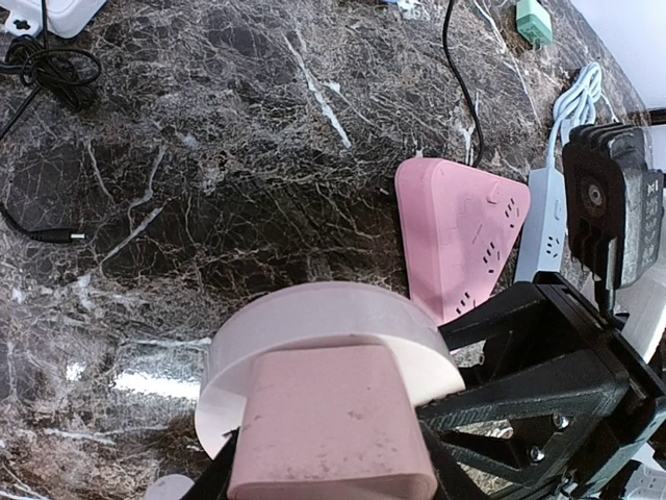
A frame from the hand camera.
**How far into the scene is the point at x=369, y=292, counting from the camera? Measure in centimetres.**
Close to 11.7 centimetres.

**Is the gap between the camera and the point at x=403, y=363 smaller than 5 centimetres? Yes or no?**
No.

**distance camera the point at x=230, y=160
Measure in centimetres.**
19.4 centimetres from the camera.

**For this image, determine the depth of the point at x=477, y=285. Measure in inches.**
About 9.2 inches from the camera.

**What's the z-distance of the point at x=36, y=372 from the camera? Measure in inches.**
I'd say 6.0 inches.

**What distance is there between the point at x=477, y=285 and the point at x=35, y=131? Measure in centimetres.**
Best guess: 29.5 centimetres.

